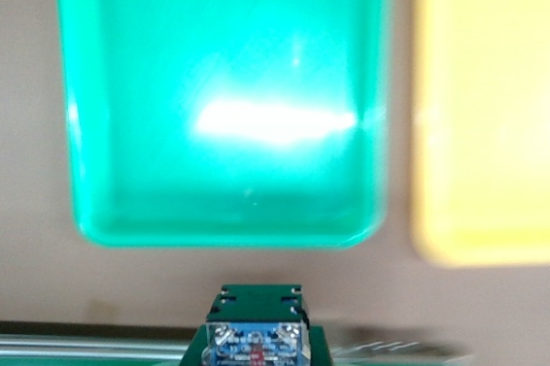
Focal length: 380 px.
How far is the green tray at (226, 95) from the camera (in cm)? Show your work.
True size: about 26.3 cm
Edge pixels: (66, 112), (385, 112)
Apparent size = 385 - 66 = 319 px
Distance = focal length * true size / apparent size = 380 * 26.3 / 319 = 31.3 cm
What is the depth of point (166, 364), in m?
0.12
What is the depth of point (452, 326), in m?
0.36
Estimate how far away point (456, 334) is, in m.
0.36
